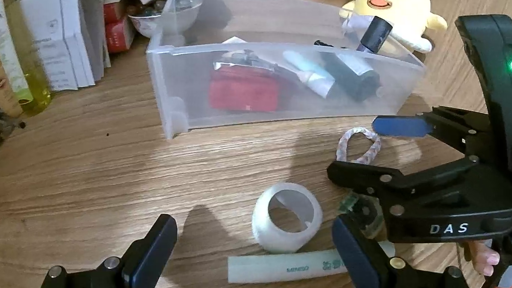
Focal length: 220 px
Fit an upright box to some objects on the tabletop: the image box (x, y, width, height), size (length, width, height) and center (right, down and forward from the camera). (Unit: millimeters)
white tape roll: [252, 183, 71, 70], [39, 35, 25], [16, 46, 124] mm

